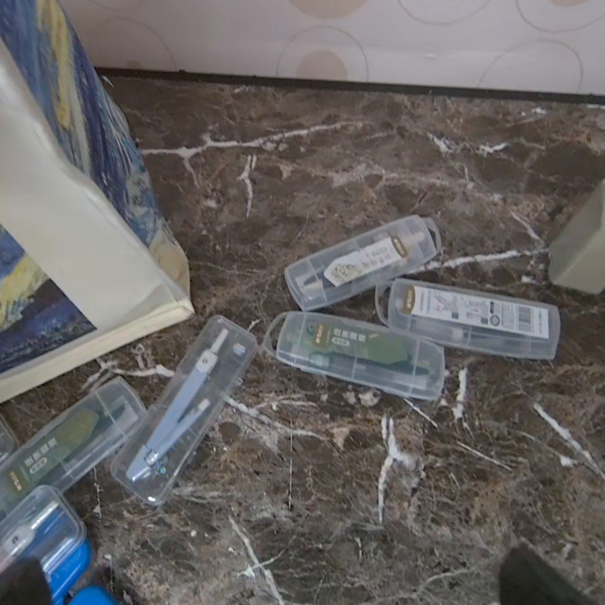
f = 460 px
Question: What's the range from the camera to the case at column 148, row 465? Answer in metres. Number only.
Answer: 0.33

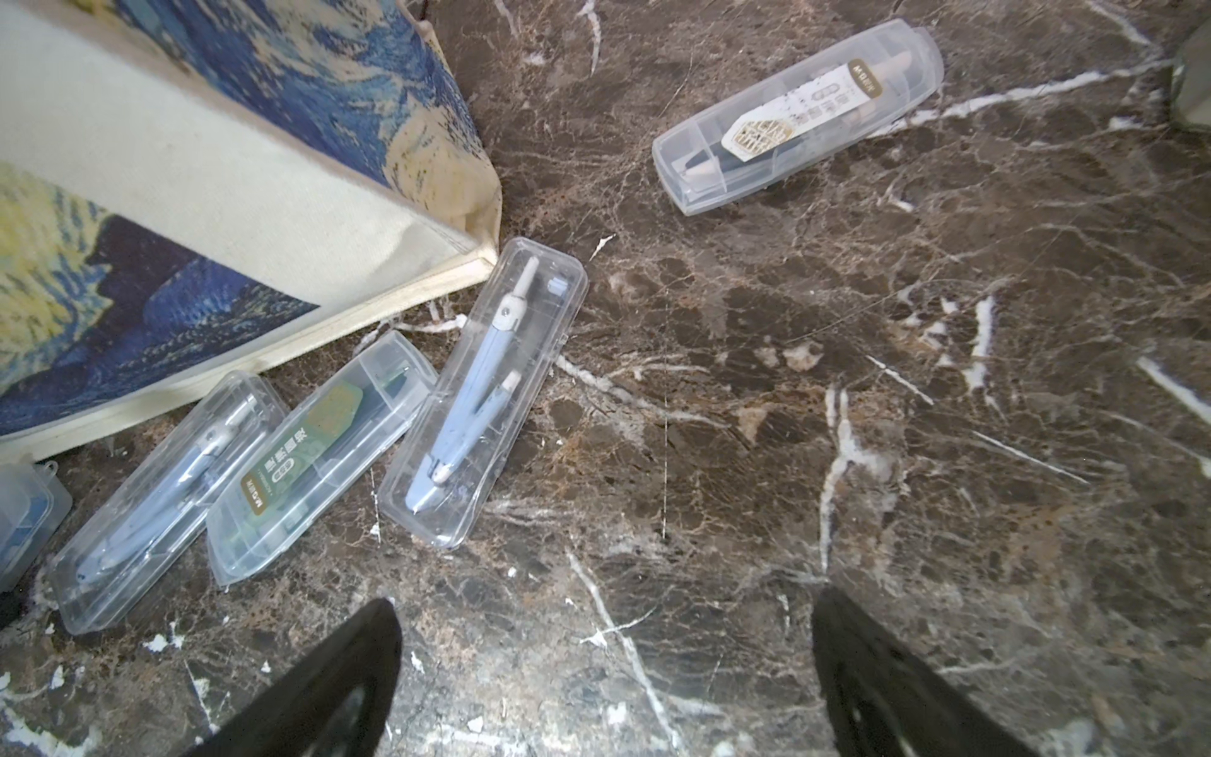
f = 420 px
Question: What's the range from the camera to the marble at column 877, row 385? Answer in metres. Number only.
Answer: 0.18

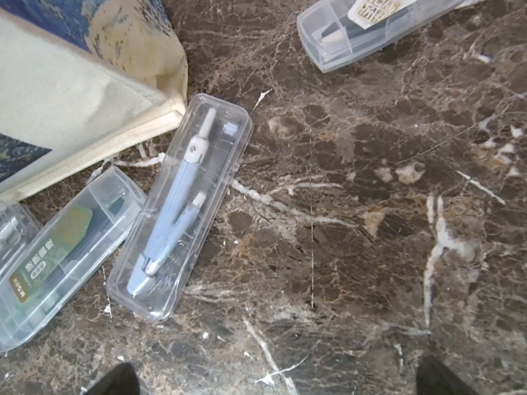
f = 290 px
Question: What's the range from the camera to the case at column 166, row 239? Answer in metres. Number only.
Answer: 0.19

